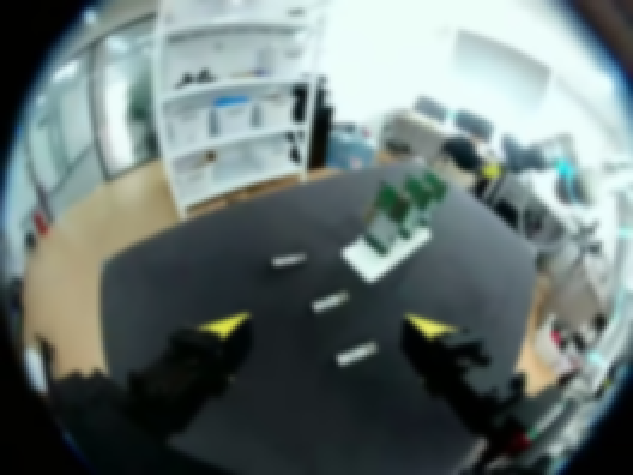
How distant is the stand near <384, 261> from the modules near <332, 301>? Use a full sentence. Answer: The Euclidean distance from the modules near <332, 301> to the stand near <384, 261> measures 13.5 cm.
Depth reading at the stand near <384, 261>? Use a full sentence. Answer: From the viewpoint of this photo, the stand near <384, 261> is 38.0 cm away.
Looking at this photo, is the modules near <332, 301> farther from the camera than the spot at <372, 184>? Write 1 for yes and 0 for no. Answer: 0
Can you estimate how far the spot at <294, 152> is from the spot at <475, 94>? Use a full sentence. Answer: Taking depth into account, the spot at <475, 94> and the spot at <294, 152> are 272.5 cm apart.
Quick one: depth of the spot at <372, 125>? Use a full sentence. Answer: The z-distance from the camera to the spot at <372, 125> is 253.0 cm.
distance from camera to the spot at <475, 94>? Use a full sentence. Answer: The spot at <475, 94> lies at roughly 180.7 cm from the camera.
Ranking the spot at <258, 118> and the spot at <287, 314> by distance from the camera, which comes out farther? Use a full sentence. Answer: Of the spot at <258, 118> and the spot at <287, 314>, the camera is farther from the spot at <258, 118>.
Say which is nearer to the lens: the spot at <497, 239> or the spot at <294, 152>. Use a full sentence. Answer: Depth-wise, of the spot at <497, 239> and the spot at <294, 152>, the nearer is the spot at <497, 239>.
